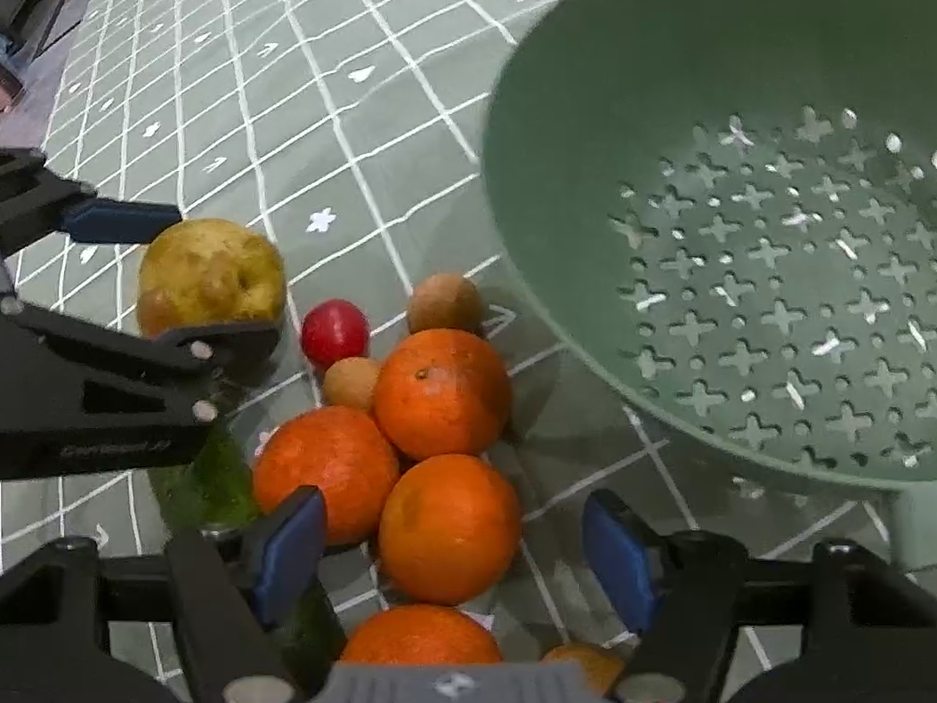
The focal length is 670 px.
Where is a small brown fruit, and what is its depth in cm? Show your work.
Position in the image: (444, 303)
Opposite edges: (408, 303), (483, 301)
Size in the image = sqrt((483 - 408)^2 + (303 - 301)^2) = 75 px
Physical size ≈ 2.5 cm
Distance from the camera = focal length * physical size / size in the image = 670 * 2.5 / 75 = 22.3 cm
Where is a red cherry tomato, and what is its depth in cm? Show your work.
Position in the image: (335, 327)
Opposite edges: (301, 344), (366, 320)
Size in the image = sqrt((366 - 301)^2 + (344 - 320)^2) = 69 px
Physical size ≈ 2.6 cm
Distance from the camera = focal length * physical size / size in the image = 670 * 2.6 / 69 = 25.2 cm
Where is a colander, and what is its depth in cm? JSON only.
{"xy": [810, 187], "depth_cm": 22.0}
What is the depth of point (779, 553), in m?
0.17
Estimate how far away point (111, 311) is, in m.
0.33
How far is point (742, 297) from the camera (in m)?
0.21
